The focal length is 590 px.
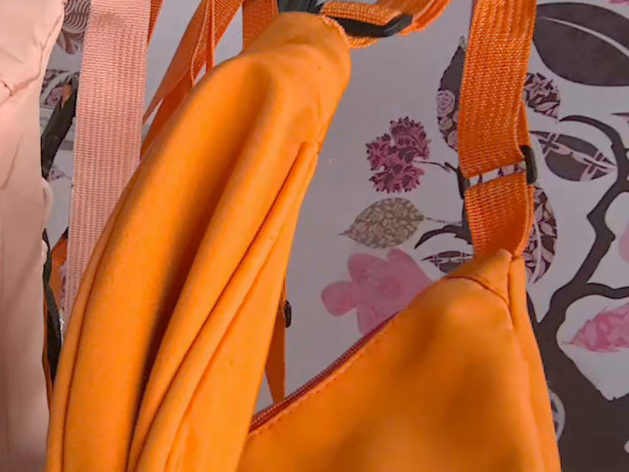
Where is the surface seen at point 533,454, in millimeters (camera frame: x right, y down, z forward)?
(68, 69, 225)

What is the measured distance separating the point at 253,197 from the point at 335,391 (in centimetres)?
13.4

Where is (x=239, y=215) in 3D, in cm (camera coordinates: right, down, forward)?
(-1.4, -0.4, 10.8)

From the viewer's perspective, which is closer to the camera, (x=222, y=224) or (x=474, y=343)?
(x=222, y=224)

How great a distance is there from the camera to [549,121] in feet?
2.417

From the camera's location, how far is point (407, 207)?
2.662ft

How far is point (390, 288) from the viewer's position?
2.694ft

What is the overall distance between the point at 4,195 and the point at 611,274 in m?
0.638

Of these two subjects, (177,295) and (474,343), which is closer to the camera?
(177,295)

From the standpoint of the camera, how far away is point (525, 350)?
0.264 m

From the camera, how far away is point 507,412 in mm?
233

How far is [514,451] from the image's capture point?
0.734 feet

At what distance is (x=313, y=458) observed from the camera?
0.205 meters

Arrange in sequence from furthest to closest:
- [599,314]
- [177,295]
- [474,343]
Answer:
1. [599,314]
2. [474,343]
3. [177,295]

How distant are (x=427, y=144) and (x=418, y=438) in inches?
23.90

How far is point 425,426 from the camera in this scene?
0.229 meters

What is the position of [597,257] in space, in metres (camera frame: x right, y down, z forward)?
(0.264, 0.023, 0.712)

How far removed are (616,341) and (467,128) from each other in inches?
18.20

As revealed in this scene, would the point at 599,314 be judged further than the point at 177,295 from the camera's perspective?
Yes

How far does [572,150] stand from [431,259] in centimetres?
17.4

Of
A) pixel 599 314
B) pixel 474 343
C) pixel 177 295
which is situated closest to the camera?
pixel 177 295

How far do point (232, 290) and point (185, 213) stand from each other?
16 mm

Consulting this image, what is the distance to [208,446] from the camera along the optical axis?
100mm
